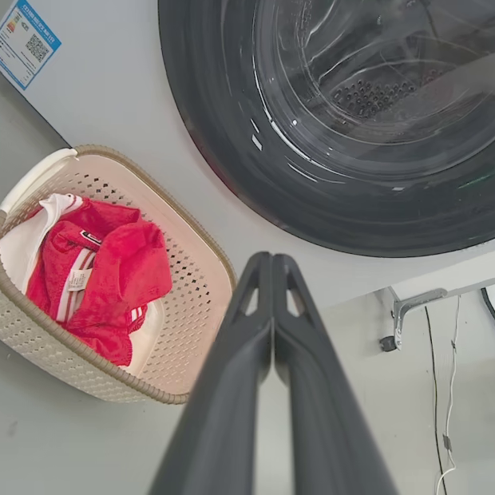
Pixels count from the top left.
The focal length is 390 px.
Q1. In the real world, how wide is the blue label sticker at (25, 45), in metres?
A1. 0.067 metres.

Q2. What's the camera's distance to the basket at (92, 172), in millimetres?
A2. 432 millimetres.

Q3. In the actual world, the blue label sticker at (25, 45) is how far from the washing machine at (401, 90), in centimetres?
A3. 44.7 centimetres.

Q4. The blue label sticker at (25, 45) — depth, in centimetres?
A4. 45.3 centimetres.

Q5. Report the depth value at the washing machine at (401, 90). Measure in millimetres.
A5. 439 millimetres.

